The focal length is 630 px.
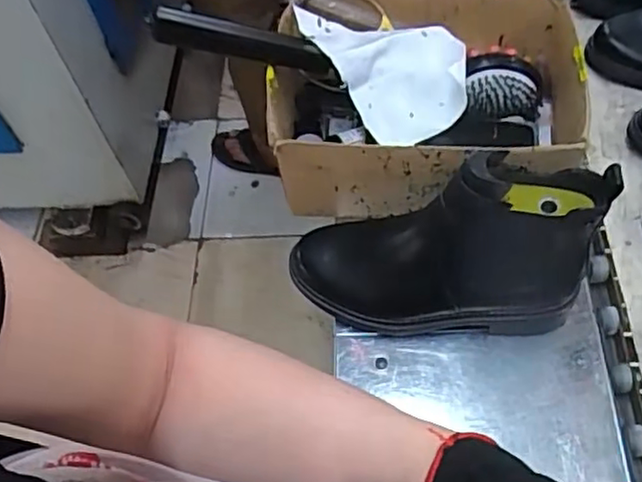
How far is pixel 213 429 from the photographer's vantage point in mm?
315

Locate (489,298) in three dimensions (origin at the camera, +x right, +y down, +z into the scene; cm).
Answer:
(13.8, 4.7, 49.8)

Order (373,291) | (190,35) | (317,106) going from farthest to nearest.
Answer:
1. (317,106)
2. (190,35)
3. (373,291)

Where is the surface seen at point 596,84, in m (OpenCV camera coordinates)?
(0.317, -0.176, 0.717)

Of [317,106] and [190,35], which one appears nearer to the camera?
[190,35]

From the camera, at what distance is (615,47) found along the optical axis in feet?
2.30

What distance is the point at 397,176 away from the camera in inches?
21.88

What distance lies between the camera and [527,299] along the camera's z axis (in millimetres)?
492

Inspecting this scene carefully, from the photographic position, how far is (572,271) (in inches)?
18.40

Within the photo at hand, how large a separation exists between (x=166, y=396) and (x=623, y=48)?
642 mm

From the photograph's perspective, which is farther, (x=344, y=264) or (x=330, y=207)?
(x=330, y=207)

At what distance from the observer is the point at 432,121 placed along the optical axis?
0.59 meters

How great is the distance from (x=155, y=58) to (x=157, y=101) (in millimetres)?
147

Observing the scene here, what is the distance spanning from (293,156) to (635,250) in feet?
1.12

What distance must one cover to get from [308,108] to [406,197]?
15.5cm

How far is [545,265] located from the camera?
0.47 meters

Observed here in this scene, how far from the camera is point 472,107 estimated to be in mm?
615

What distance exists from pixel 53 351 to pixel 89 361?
0.02 metres

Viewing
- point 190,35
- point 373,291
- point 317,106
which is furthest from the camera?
point 317,106

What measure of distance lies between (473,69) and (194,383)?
0.41m

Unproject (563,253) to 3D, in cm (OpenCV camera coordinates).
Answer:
(18.2, 1.0, 45.7)

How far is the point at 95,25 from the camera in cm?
133.4
